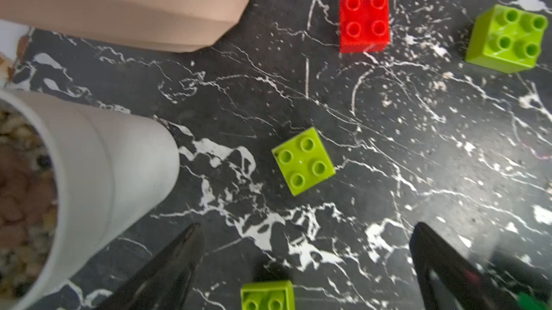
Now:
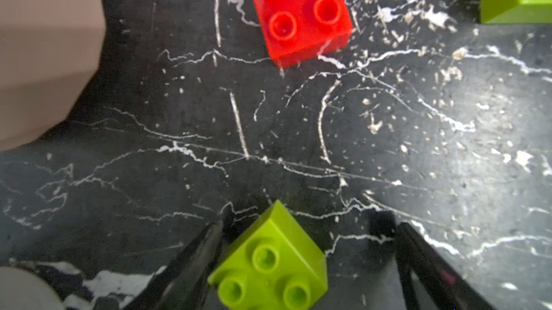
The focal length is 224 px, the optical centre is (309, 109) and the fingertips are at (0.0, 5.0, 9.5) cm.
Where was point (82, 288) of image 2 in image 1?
[191, 145]
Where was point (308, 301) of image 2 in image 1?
[325, 172]
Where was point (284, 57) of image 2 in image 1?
[346, 46]
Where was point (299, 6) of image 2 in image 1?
[364, 22]
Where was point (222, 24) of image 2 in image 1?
[312, 17]
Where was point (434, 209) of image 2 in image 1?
[408, 161]
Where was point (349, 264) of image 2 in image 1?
[349, 177]
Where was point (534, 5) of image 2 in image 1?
[491, 58]
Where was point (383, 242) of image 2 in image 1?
[373, 171]
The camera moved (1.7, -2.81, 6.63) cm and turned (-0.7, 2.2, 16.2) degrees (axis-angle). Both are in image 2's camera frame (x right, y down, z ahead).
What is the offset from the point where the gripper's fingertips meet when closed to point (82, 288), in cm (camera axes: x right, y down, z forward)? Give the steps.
Match in image 1: (191, 145)
Lens distortion: small
Corrected for the turn = (191, 145) rotated by (0.7, -2.2, -16.2) degrees = (195, 176)
Parallax in x = 195 - 82 = 113 px
Pixels from centre = 195 - 309 = -114 px
Depth = (focal length · move right - pixels from centre · move ahead) / parallax = (224 · 1.7 - (-114) · 6.63) / 113 = (380.8 - (-755.82)) / 113 = 1136.62 / 113 = 10.1 cm
Right of the camera ≈ -10.2 cm
Down from the camera ≈ 7.6 cm
From the fingertips = (right, down, depth) - fingertips = (-10.2, 7.6, 10.1) - (0.0, 5.0, 9.5) = (-10.2, 2.6, 0.6) cm
Would closing now pinch that exact spot? no
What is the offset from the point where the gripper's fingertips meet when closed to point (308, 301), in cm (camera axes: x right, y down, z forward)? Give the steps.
Match in image 1: (325, 172)
Lens distortion: small
Corrected for the turn = (325, 172) rotated by (0.7, -2.2, -16.2) degrees = (333, 163)
Parallax in y = 163 - 301 = -138 px
Pixels from centre = 163 - 109 = 54 px
Depth = (focal length · move down - pixels from centre · move ahead) / parallax = (224 · (-2.81) - 54 · 6.63) / (-138) = (-629.44 - 358.02) / (-138) = -987.46 / (-138) = 7.2 cm
Right of the camera ≈ 0.0 cm
Down from the camera ≈ 5.7 cm
From the fingertips = (right, down, depth) - fingertips = (0.0, 5.7, 7.2) - (0.0, 5.0, 9.5) = (0.0, 0.7, -2.3) cm
Would closing now pinch that exact spot? yes
